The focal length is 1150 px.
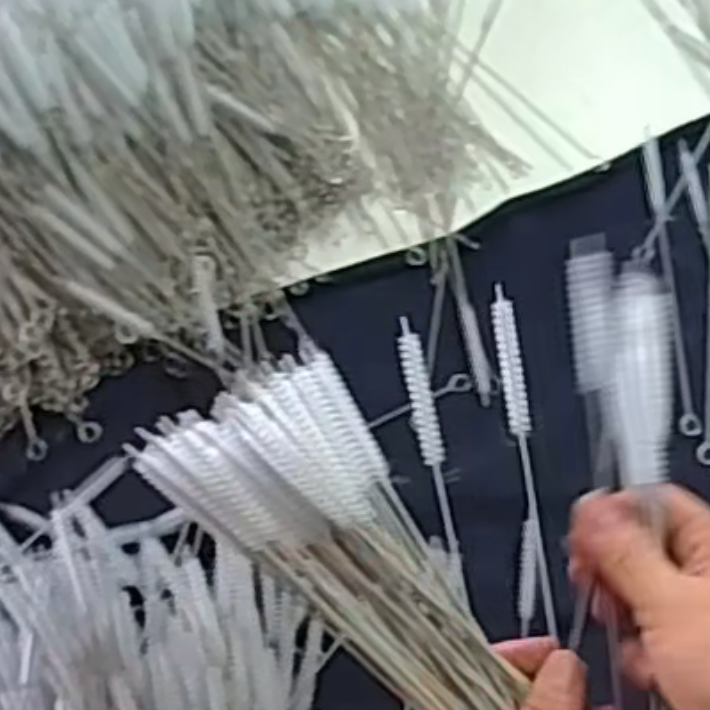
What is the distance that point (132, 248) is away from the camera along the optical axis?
0.639 meters

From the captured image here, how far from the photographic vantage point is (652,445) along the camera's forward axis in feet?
1.381

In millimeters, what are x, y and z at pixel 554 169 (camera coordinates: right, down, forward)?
(121, -112, 692)

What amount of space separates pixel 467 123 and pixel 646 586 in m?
0.377

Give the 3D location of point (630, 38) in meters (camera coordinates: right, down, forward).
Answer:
(0.177, -0.203, 0.727)

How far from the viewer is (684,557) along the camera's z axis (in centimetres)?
41.3

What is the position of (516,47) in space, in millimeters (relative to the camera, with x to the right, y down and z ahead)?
(103, -195, 723)

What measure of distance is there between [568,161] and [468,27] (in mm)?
113

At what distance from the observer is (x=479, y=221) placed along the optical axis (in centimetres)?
68.2

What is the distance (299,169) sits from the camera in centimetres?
67.5

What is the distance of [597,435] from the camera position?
43.4 centimetres

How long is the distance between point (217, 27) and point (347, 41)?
0.085 meters

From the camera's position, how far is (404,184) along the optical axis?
697mm

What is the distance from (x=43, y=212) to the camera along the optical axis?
2.048 feet

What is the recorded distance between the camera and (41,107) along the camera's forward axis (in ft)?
2.021
